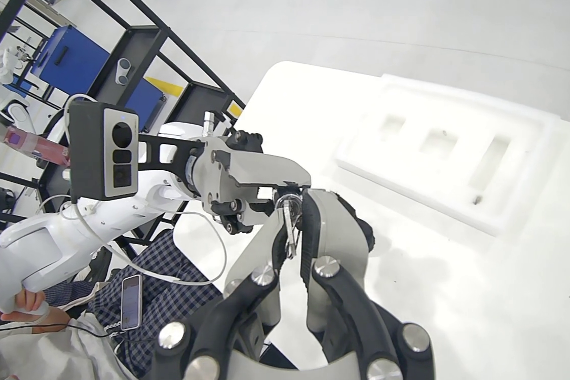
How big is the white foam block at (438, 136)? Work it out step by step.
Physical size: about 29.6 cm
Edges: (371, 106), (529, 177)
Size in pixels = sqrt((529 - 371)^2 + (177 - 106)^2) = 173 px
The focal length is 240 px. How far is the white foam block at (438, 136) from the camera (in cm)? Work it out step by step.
Depth = focal length * physical size / size in pixels = 240 * 29.6 / 173 = 41.1 cm
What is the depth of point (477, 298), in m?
0.362
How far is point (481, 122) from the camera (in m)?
0.394
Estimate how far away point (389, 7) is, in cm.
131.0
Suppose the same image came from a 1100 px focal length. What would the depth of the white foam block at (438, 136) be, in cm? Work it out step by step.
Depth = focal length * physical size / size in pixels = 1100 * 29.6 / 173 = 188.2 cm
